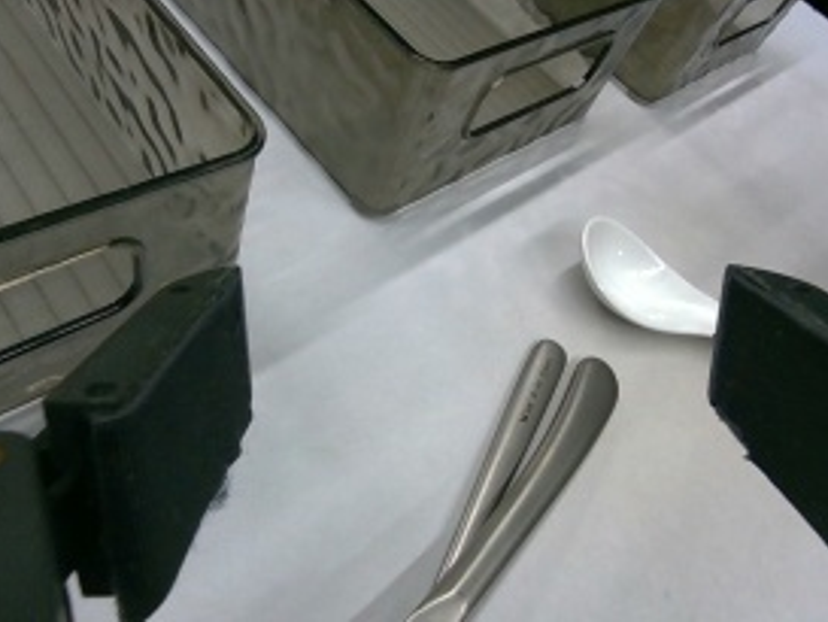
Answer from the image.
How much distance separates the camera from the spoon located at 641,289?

0.271m

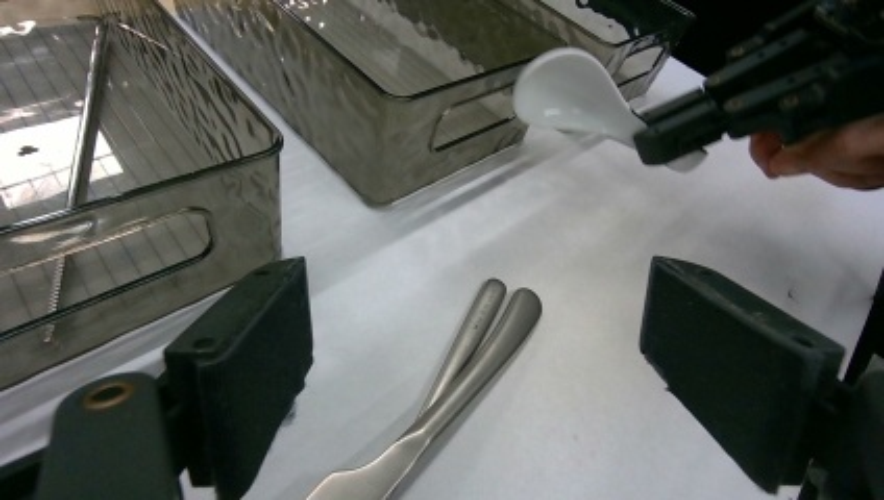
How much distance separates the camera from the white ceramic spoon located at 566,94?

0.240m

